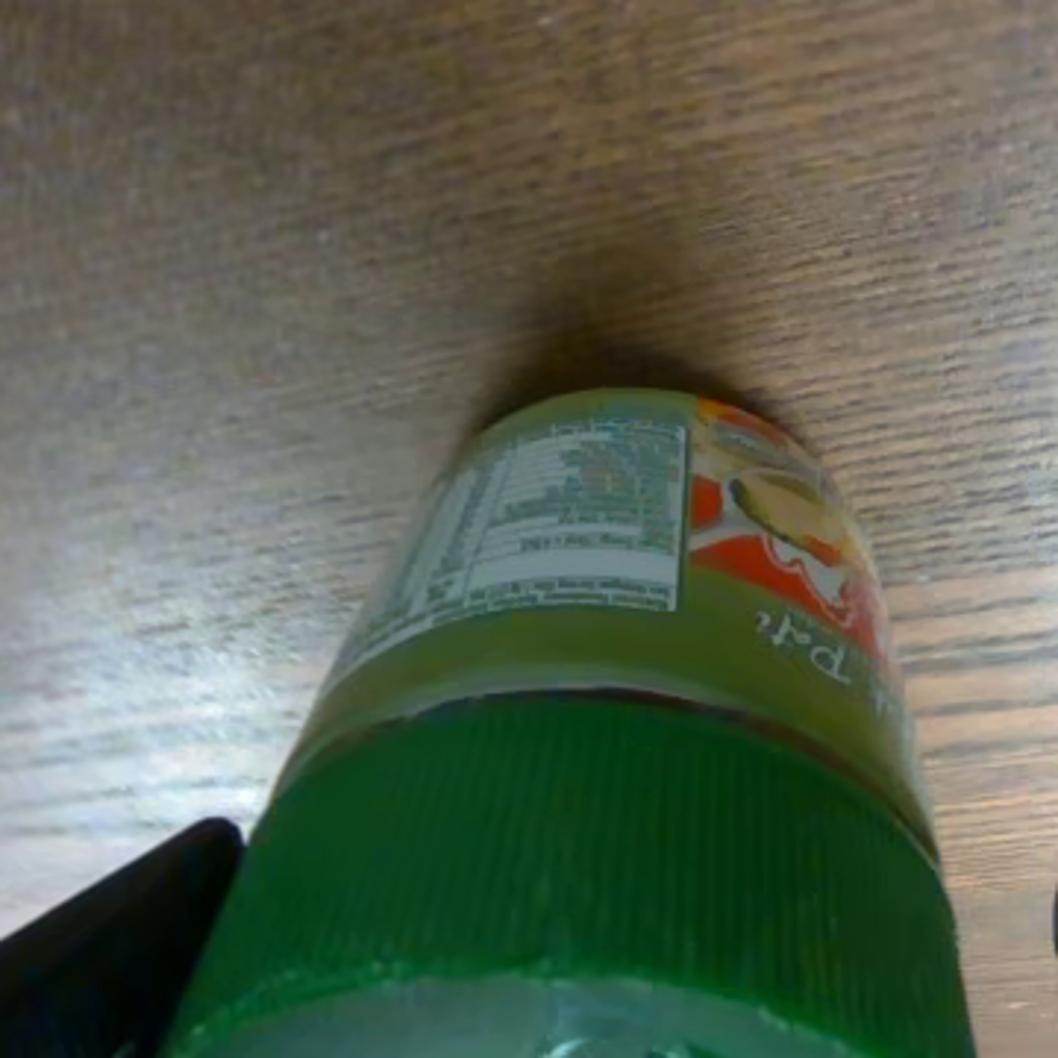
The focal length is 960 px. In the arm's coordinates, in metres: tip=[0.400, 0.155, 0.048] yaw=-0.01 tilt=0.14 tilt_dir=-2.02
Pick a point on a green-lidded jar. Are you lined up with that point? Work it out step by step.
Green-lidded jar: pixel (589, 865)
Spot straight below the gripper: (667, 568)
Gap right in the image ≈ -0.002 m
Gap up in the image ≈ 0.026 m (measured in the arm's xy plane; from this camera angle, the point appears below the landing spot)
Image right, in the arm's axes = (cos(yaw), sin(yaw)) = (cos(-0.01), sin(-0.01)) = (1.000, -0.010)
Image up, in the arm's axes = (-sin(yaw), cos(yaw)) = (0.010, 1.000)
Move = gap right × image right + gap up × image up = -0.002 × (1.000, -0.010) + 0.026 × (0.010, 1.000) = (-0.002, 0.026) m
Goal = tip + move = (0.400, 0.155) + (-0.002, 0.026) = (0.398, 0.181) m
Length of the move = √((-0.002)² + 0.026²) = 0.026 m
Lined up (within 0.02 m)? 0.026 ≥ 0.02, so no
